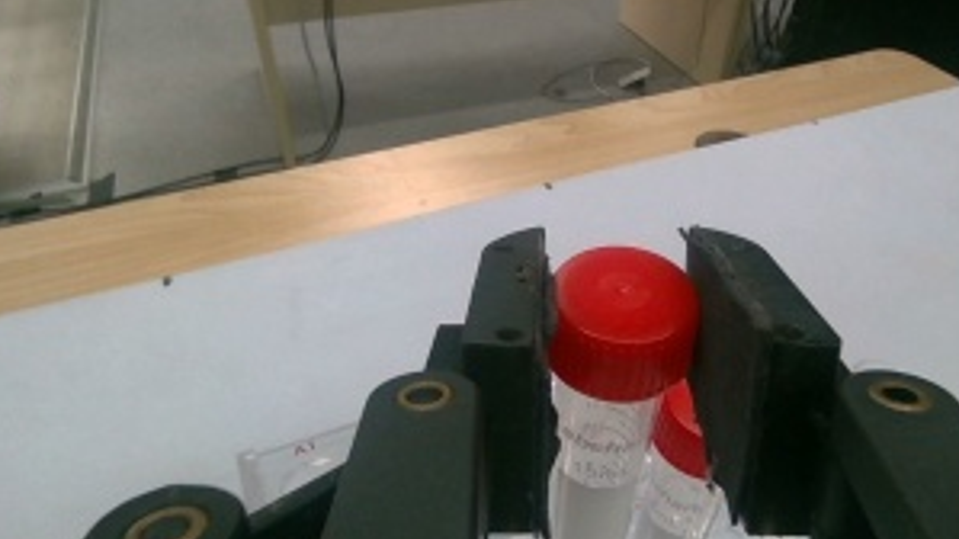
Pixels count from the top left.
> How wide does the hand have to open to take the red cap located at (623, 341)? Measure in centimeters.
Somewhere near 1.9 centimeters.
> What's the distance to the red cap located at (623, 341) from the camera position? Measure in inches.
3.7 inches.
